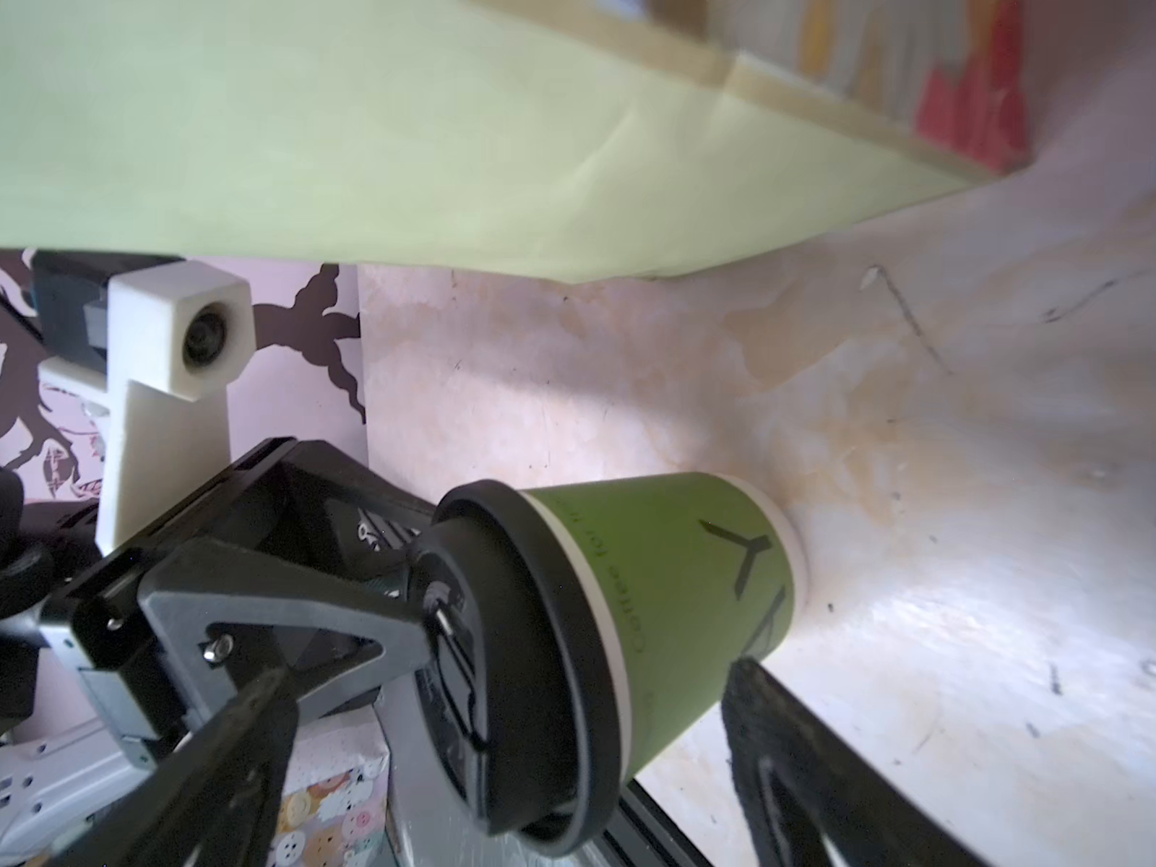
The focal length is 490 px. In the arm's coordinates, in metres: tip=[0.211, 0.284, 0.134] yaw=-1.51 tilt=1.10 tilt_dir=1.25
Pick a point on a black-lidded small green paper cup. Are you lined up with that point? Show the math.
Black-lidded small green paper cup: pixel (630, 582)
Spot straight below the gripper: (597, 650)
Error right in the image ≈ -0.008 m, after correcting for the viewing angle (in raw pixels, the point is right of the landing spot)
Error up in the image ≈ 0.006 m
Image right, in the arm's axes = (cos(yaw), sin(yaw)) = (cos(-1.51), sin(-1.51)) = (0.061, -0.998)
Image up, in the arm's axes = (-sin(yaw), cos(yaw)) = (0.998, 0.061)
Move = error right · image right + error up · image up = -0.008 · (0.061, -0.998) + 0.006 · (0.998, 0.061) = (0.006, 0.008) m
Goal = tip + move = (0.211, 0.284) + (0.006, 0.008) = (0.217, 0.292) m
Distance to move = √(0.006² + 0.008²) = 0.010 m
Lined up (within 0.02 m)? 0.010 < 0.02, so yes
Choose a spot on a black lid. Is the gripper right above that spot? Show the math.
Black lid: pixel (519, 706)
Spot straight below the gripper: (597, 650)
Error right in the image ≈ -0.006 m
Error up in the image ≈ -0.012 m
Image right, in the arm's axes = (cos(yaw), sin(yaw)) = (cos(-1.51), sin(-1.51)) = (0.061, -0.998)
Image up, in the arm's axes = (-sin(yaw), cos(yaw)) = (0.998, 0.061)
Move = error right · image right + error up · image up = -0.006 · (0.061, -0.998) + (-0.012) · (0.998, 0.061) = (-0.012, 0.005) m
Goal = tip + move = (0.211, 0.284) + (-0.012, 0.005) = (0.199, 0.289) m
Distance to move = √((-0.012)² + 0.005²) = 0.013 m
Lined up (within 0.02 m)? 0.013 < 0.02, so yes
